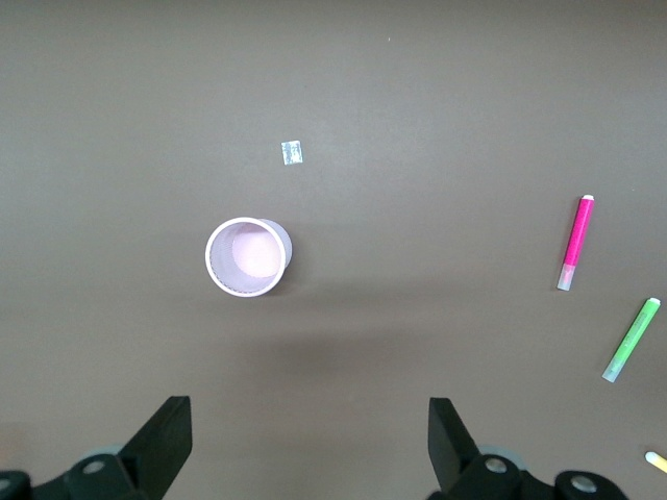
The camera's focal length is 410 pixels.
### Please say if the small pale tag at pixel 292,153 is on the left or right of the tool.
Left.

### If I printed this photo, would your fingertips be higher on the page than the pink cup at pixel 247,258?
No.

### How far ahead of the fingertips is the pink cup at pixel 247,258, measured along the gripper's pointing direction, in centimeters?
36 cm.

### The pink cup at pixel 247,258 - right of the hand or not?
No.

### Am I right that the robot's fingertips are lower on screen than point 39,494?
No.

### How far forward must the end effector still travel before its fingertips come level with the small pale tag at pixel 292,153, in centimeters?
37 cm.

